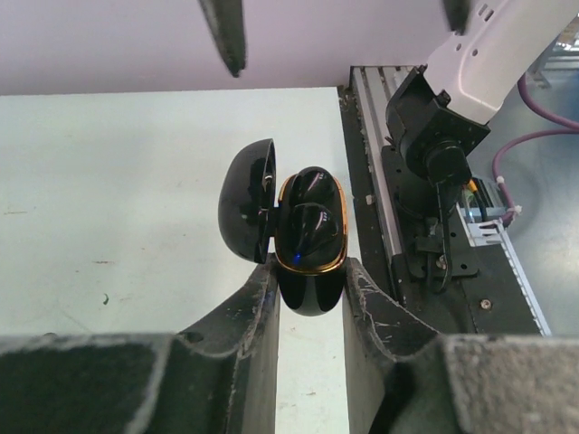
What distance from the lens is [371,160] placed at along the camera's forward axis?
50.0 centimetres

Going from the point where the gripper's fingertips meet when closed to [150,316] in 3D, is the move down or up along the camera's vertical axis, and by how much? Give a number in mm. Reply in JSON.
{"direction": "down", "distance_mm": 75}

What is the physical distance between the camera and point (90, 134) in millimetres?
557

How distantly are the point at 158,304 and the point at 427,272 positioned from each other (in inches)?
10.26

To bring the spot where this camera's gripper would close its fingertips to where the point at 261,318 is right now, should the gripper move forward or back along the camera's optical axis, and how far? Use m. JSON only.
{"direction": "back", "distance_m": 0.060}

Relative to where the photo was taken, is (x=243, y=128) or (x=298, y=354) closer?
(x=298, y=354)

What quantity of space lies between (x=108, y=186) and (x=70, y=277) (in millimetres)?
127

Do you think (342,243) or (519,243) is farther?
(519,243)

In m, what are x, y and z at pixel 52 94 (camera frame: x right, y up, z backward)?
(-0.392, 0.203, -0.676)

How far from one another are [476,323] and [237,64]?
31.7cm

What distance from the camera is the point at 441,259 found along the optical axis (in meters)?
0.374

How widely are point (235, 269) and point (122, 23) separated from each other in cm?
43.3

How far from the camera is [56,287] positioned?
15.74 inches

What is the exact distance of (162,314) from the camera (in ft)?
1.226

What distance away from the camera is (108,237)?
1.433 ft

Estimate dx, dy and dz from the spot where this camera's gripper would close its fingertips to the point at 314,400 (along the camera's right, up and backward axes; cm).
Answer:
(1.0, -13.1, -16.6)

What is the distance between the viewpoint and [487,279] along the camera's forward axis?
36.8 cm

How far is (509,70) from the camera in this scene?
28.5 cm

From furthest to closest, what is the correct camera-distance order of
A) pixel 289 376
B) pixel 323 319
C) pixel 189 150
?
pixel 189 150
pixel 323 319
pixel 289 376

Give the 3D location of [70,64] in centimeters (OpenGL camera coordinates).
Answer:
(-34.3, 23.9, -63.8)

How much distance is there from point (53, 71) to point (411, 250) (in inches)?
24.36

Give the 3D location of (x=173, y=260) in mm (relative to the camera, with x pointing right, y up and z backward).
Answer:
(-119, -45, -412)

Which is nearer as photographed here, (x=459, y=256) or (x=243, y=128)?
(x=459, y=256)

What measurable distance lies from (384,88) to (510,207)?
11.18 inches

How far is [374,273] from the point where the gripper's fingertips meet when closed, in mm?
262

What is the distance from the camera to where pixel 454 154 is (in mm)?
318

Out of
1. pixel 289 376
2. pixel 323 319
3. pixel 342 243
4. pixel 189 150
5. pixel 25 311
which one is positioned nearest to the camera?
pixel 342 243
